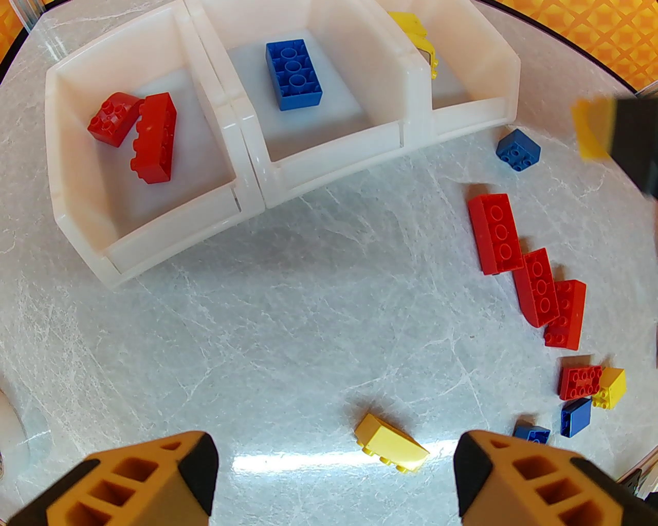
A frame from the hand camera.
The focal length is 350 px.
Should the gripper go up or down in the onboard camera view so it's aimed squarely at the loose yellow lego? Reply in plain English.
In the wrist camera frame, the gripper points at the loose yellow lego by going down.
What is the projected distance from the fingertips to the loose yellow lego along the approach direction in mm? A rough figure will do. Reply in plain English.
Along the gripper's pointing direction, the loose yellow lego lies ahead of the fingertips by 70 mm.
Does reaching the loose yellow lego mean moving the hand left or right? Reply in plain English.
To bring the tool in line with the loose yellow lego, nudge it right.
